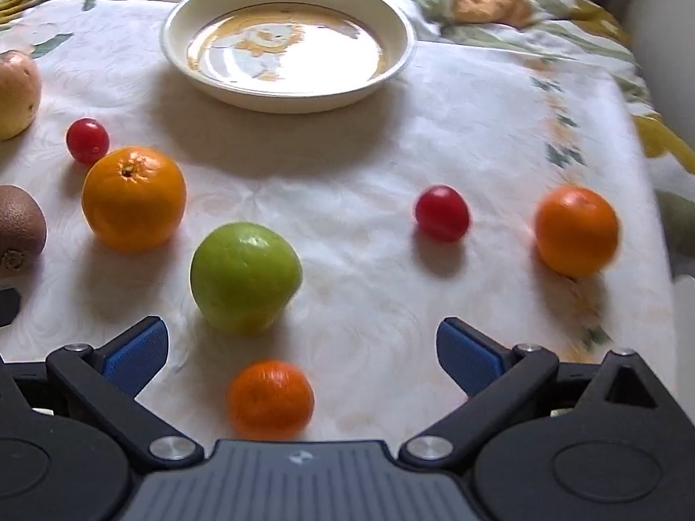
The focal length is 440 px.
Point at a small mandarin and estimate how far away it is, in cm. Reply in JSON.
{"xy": [270, 400], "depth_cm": 16.1}
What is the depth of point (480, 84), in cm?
33.2
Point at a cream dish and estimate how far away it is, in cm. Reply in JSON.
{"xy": [401, 34], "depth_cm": 31.9}
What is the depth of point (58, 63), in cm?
33.5
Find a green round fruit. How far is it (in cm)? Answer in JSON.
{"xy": [244, 277], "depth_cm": 17.8}
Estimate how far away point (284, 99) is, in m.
0.258
